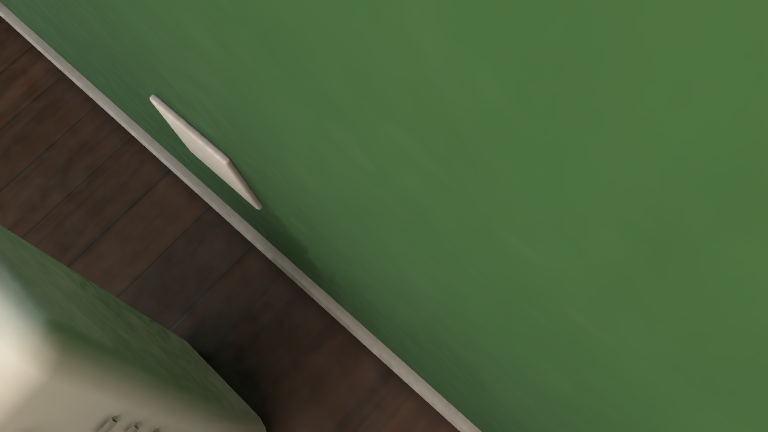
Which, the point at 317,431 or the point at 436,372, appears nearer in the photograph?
the point at 436,372

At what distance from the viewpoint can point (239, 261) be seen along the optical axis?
1.38 meters

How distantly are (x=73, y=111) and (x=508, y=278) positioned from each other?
1.45 meters

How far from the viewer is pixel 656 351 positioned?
0.966 ft

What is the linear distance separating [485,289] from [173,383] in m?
0.56

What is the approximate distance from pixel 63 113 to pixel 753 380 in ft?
5.24

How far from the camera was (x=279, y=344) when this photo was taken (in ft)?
4.26

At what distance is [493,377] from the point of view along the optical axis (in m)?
0.64

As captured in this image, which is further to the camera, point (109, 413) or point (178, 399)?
point (178, 399)

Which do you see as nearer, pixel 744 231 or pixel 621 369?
pixel 744 231

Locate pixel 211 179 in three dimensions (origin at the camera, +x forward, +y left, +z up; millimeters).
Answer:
(1158, 279, 59)

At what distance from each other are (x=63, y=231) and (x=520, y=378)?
118.5cm

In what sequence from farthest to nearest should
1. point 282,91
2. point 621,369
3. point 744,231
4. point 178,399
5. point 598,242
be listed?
point 178,399 > point 282,91 > point 621,369 > point 598,242 > point 744,231

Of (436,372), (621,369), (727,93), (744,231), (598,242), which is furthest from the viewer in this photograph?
(436,372)

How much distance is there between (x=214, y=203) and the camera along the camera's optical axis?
1320 mm

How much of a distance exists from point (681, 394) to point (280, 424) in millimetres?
1019

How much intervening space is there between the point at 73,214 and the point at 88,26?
29.55 inches

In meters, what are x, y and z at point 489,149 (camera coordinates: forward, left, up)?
(0.261, -0.038, 0.024)

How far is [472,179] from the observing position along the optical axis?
0.975ft

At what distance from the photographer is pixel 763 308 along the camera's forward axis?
0.21 metres

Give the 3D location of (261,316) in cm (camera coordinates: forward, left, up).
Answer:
(132.5, 22.6, -18.6)

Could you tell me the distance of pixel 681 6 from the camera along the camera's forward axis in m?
0.14

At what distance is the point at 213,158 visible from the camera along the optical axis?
82.1cm
